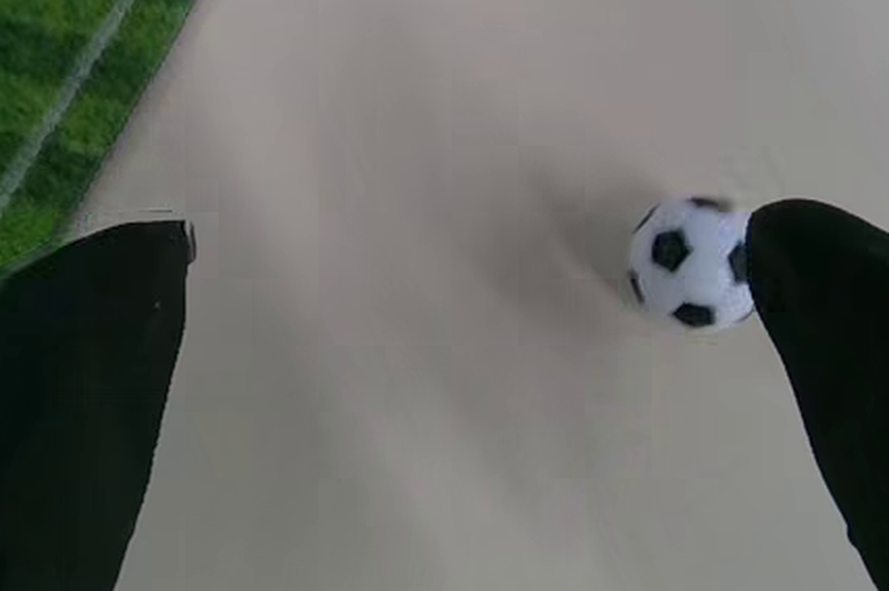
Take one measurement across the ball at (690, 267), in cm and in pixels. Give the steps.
Real span: about 2.1 cm
Endpoints: (687, 198), (693, 327)
Apparent span = sqrt((693 - 687)^2 + (327 - 198)^2) = 129 px
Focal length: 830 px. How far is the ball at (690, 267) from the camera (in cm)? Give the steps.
Depth = focal length * real span / apparent span = 830 * 2.1 / 129 = 13.5 cm
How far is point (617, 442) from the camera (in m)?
0.14
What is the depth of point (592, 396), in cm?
14.0
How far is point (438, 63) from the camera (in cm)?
17.3
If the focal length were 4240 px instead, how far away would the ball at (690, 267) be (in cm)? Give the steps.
Depth = focal length * real span / apparent span = 4240 * 2.1 / 129 = 69.0 cm
